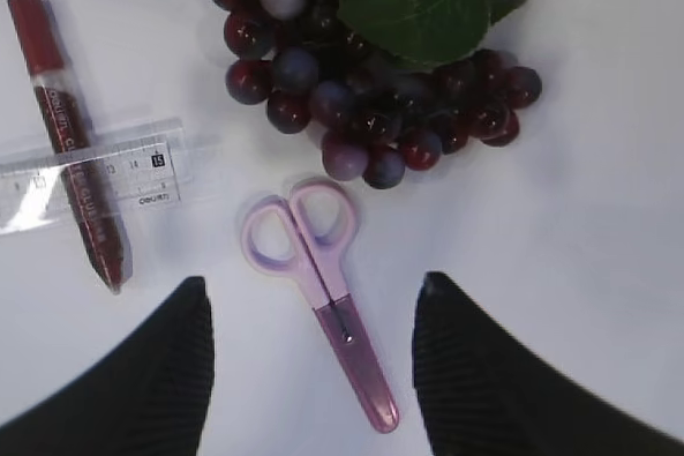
How far ahead, along the approach direction, is the red glue pen at pixel (69, 137) from the gripper fingers? Report lengths in meters. Round it. Leave out the unit. Answer: 0.12
How far does the arm still need to advance before the fingertips are even with the pink scissors at pixel (320, 281)? Report lengths in meters. Round it. Leave out the unit. Answer: 0.11
For the ruler at pixel (61, 188), what's the left/right correction for the gripper? Report lengths in meters. Round it. Leave out the unit. Positive means right. Answer: -0.10
